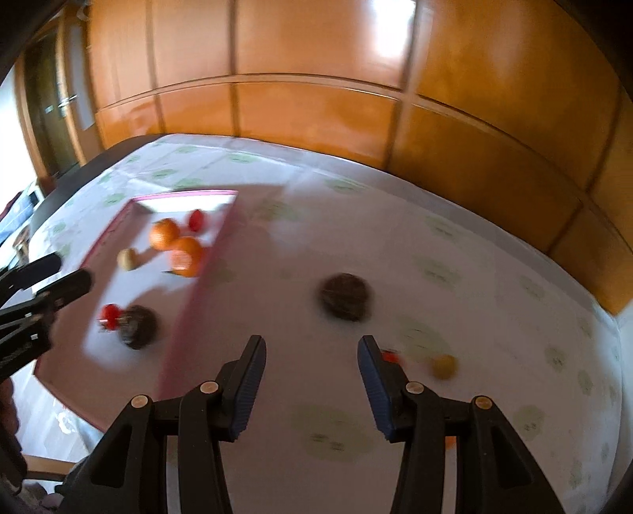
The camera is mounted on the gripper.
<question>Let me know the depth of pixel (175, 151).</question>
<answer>~465 mm.</answer>
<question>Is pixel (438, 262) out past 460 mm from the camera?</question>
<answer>No.</answer>
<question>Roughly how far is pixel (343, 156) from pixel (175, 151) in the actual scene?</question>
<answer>~399 mm.</answer>
